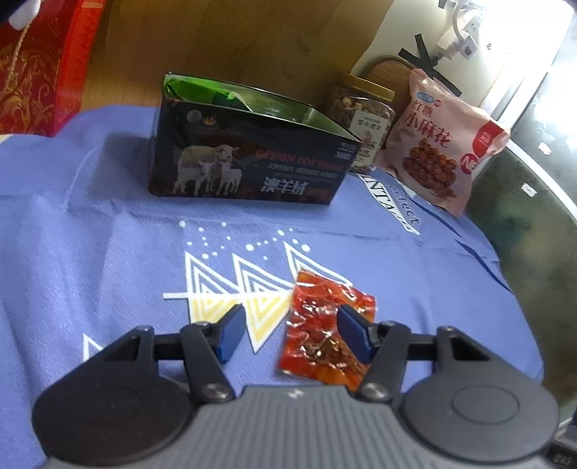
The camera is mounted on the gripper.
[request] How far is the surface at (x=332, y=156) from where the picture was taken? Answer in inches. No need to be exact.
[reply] I'd estimate 10 inches.
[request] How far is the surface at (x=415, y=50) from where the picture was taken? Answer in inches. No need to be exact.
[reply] I'd estimate 15 inches.
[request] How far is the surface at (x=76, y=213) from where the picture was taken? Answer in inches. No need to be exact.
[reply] I'd estimate 6 inches.
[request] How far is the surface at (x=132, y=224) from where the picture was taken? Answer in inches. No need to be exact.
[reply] I'd estimate 7 inches.
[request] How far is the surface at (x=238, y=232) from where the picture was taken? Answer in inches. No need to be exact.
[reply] I'd estimate 8 inches.
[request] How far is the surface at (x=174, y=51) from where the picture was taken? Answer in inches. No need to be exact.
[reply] I'd estimate 11 inches.
